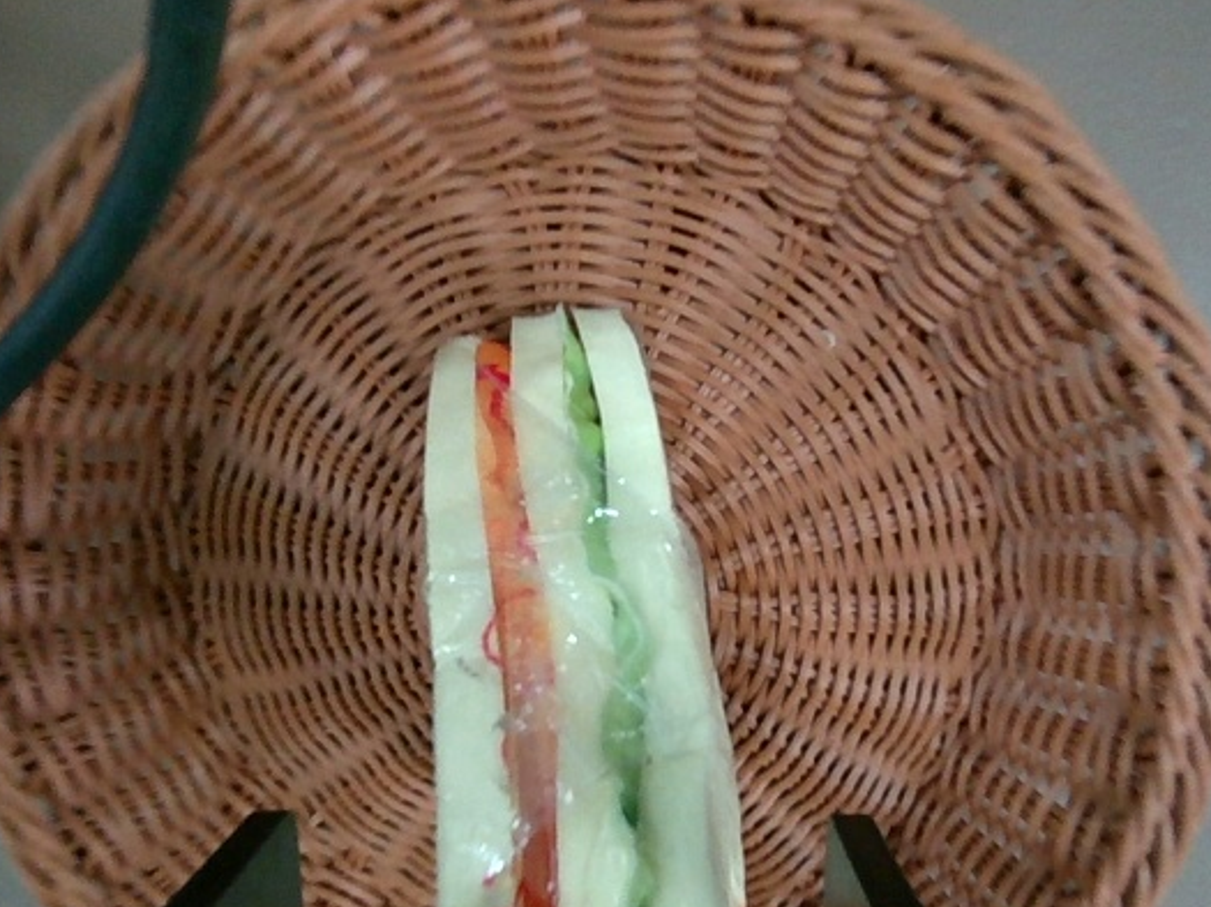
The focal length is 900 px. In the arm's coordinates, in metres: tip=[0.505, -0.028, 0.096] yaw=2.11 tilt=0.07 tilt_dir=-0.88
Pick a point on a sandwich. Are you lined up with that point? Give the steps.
Sandwich: pixel (563, 714)
Going straight down, the gripper lands at: (569, 827)
Gap right in the picture ≈ 0.001 m
Gap up in the picture ≈ 0.023 m
Picture right, in the arm's axes = (cos(yaw), sin(yaw)) = (cos(2.11), sin(2.11)) = (-0.513, 0.858)
Picture up, in the arm's axes = (-sin(yaw), cos(yaw)) = (-0.858, -0.513)
Move = gap right × picture right + gap up × picture up = 0.001 × (-0.513, 0.858) + 0.023 × (-0.858, -0.513) = (-0.020, -0.011) m
Target = tip + move = (0.505, -0.028) + (-0.020, -0.011) = (0.485, -0.039) m
Length of the move = √((-0.020)² + (-0.011)²) = 0.023 m
Lined up (within 0.02 m)? 0.023 ≥ 0.02, so no
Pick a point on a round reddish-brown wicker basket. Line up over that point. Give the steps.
Round reddish-brown wicker basket: pixel (999, 435)
Going straight down, the gripper lands at: (569, 827)
Gap right in the picture ≈ 0.096 m
Gap up in the picture ≈ 0.066 m
Picture right, in the arm's axes = (cos(yaw), sin(yaw)) = (cos(2.11), sin(2.11)) = (-0.513, 0.858)
Picture up, in the arm's axes = (-sin(yaw), cos(yaw)) = (-0.858, -0.513)
Move = gap right × picture right + gap up × picture up = 0.096 × (-0.513, 0.858) + 0.066 × (-0.858, -0.513) = (-0.106, 0.049) m
Target = tip + move = (0.505, -0.028) + (-0.106, 0.049) = (0.399, 0.021) m
Length of the move = √((-0.106)² + 0.049²) = 0.117 m
Lined up before moving (within 0.02 m)? 0.117 ≥ 0.02, so no
